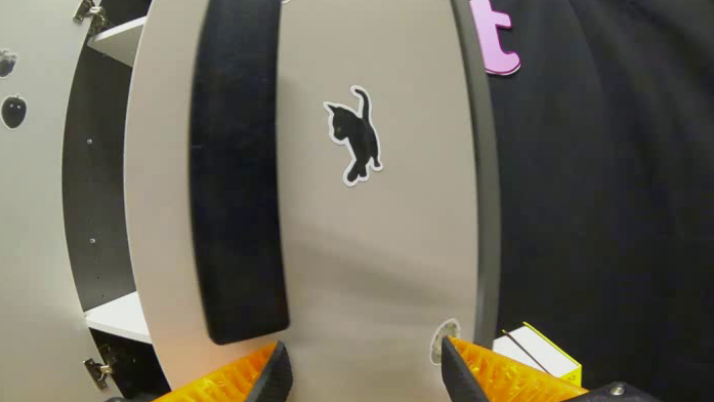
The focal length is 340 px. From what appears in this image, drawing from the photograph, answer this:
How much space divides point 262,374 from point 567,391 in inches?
4.73

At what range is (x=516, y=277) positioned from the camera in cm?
70.8

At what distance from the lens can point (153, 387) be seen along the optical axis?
39.8 cm

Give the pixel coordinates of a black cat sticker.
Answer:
(354, 134)

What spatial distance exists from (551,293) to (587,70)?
0.72m

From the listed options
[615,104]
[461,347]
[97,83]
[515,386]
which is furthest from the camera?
[615,104]

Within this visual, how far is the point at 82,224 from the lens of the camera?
0.34m

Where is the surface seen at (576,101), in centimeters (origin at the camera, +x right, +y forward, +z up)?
(59.7, 69.2, 30.2)

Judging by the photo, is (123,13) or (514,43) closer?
(123,13)

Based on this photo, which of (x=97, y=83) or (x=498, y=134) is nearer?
(x=97, y=83)

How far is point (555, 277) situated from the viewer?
69.6cm

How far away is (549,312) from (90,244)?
3.277 feet

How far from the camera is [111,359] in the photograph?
13.09 inches

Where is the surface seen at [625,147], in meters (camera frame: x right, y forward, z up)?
(0.744, 0.655, 0.161)

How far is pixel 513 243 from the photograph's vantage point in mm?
708

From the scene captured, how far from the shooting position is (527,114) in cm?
70.5

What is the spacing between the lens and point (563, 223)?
0.69m

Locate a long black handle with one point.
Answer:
(237, 162)

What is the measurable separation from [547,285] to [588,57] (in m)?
0.75
